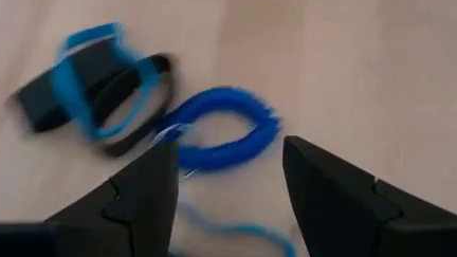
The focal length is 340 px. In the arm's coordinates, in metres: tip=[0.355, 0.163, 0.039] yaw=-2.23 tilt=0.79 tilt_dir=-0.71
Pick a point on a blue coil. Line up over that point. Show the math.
Blue coil: at (223, 125)
Spot straight below the gripper: (220, 182)
Error right in the image ~ 0.002 m
Error up in the image ~ 0.027 m
Image right, in the arm's axes = (cos(yaw), sin(yaw)) = (cos(-2.23), sin(-2.23)) = (-0.612, -0.790)
Image up, in the arm's axes = (-sin(yaw), cos(yaw)) = (0.790, -0.612)
Move = error right * image right + error up * image up = 0.002 * (-0.612, -0.790) + 0.027 * (0.790, -0.612) = (0.020, -0.018) m
New position = tip + move = (0.355, 0.163) + (0.020, -0.018) = (0.375, 0.145) m
Length of the move = sqrt(0.020**2 + (-0.018)**2) = 0.027 m
Already lined up (within 0.02 m)? 0.027 >= 0.02, so no
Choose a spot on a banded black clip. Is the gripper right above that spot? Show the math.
Banded black clip: at (83, 95)
Spot straight below the gripper: (220, 182)
Error right in the image ~ -0.062 m
Error up in the image ~ 0.033 m
Image right, in the arm's axes = (cos(yaw), sin(yaw)) = (cos(-2.23), sin(-2.23)) = (-0.612, -0.790)
Image up, in the arm's axes = (-sin(yaw), cos(yaw)) = (0.790, -0.612)
Move = error right * image right + error up * image up = -0.062 * (-0.612, -0.790) + 0.033 * (0.790, -0.612) = (0.064, 0.029) m
New position = tip + move = (0.355, 0.163) + (0.064, 0.029) = (0.419, 0.192) m
Length of the move = sqrt(0.064**2 + 0.029**2) = 0.070 m
Lined up (within 0.02 m)? 0.070 >= 0.02, so no
